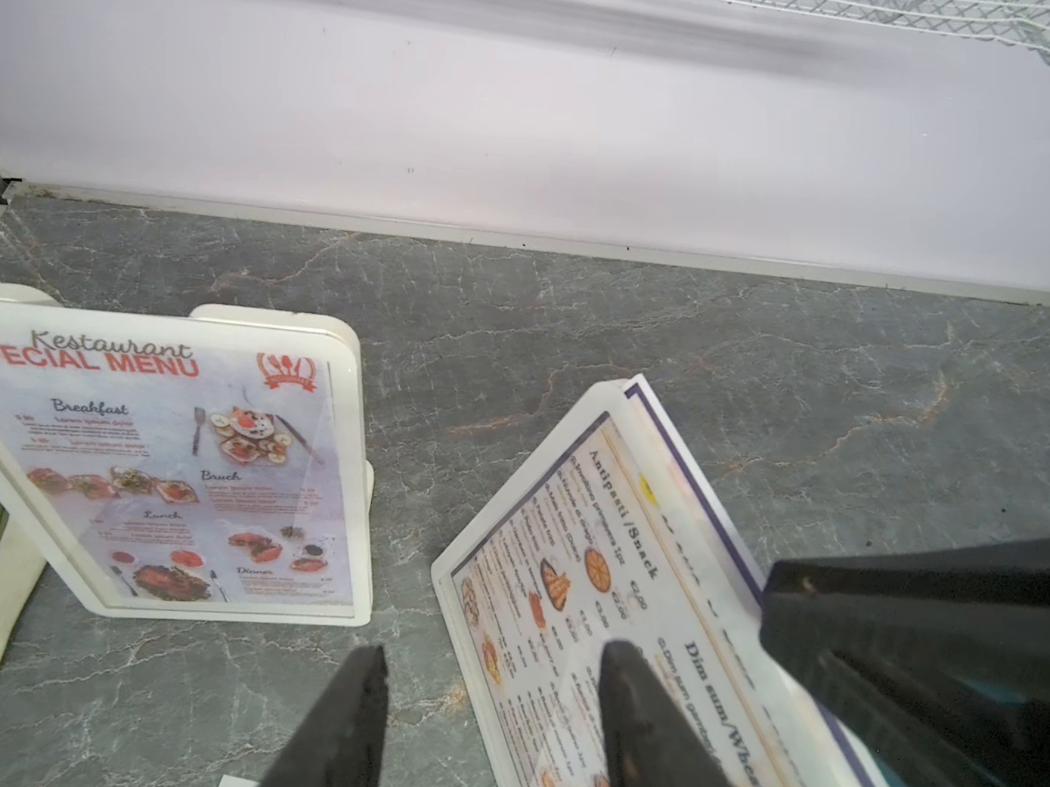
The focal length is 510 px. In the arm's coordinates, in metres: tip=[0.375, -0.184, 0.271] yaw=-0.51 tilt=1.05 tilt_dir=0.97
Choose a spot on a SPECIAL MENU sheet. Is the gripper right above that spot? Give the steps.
SPECIAL MENU sheet: pixel (144, 472)
Where the gripper would land: (418, 719)
Error right in the image ≈ -0.132 m
Error up in the image ≈ 0.085 m
Image right, in the arm's axes = (cos(yaw), sin(yaw)) = (cos(-0.51), sin(-0.51)) = (0.873, -0.488)
Image up, in the arm's axes = (-sin(yaw), cos(yaw)) = (0.488, 0.873)
Move = error right · image right + error up · image up = -0.132 · (0.873, -0.488) + 0.085 · (0.488, 0.873) = (-0.074, 0.139) m
Goal = tip + move = (0.375, -0.184) + (-0.074, 0.139) = (0.301, -0.045) m
Length of the move = √((-0.074)² + 0.139²) = 0.157 m
Lined up (within 0.02 m)? 0.157 ≥ 0.02, so no
